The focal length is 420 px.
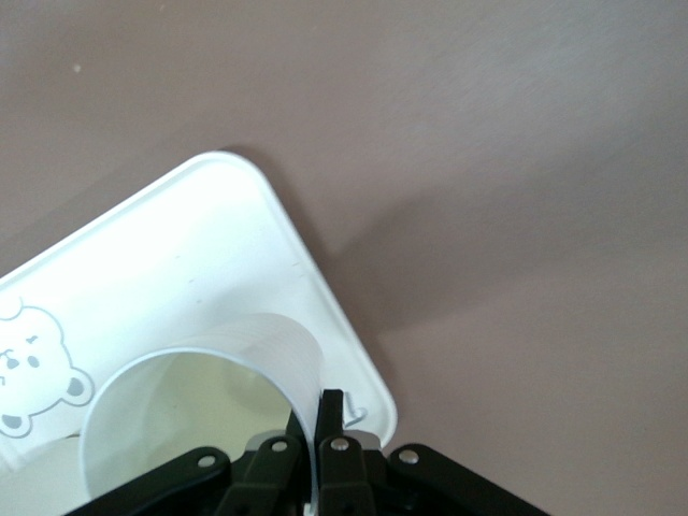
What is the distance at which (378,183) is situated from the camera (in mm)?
247

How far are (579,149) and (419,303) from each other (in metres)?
0.127

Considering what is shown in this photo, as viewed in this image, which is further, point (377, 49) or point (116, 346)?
point (116, 346)

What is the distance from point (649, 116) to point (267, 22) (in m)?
0.218

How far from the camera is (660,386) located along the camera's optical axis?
26.0 cm

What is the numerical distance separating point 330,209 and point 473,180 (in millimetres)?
86

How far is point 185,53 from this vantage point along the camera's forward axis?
0.240 m

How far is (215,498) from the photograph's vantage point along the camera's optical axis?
10.5cm

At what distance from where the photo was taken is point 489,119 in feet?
0.766

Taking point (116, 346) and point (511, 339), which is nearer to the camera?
point (511, 339)

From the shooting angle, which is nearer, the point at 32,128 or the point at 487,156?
the point at 487,156

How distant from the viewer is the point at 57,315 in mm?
287

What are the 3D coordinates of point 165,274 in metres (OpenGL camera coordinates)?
(-0.118, -0.010, -0.270)

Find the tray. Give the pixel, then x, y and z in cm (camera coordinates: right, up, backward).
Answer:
[195, 247], at (-9.6, 0.8, -26.3)

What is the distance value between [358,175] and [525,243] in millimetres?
107

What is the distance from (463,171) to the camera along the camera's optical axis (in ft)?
0.791

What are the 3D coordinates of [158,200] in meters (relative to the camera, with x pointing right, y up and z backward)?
(-0.117, 0.037, -0.258)

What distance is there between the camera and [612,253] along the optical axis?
24.4cm
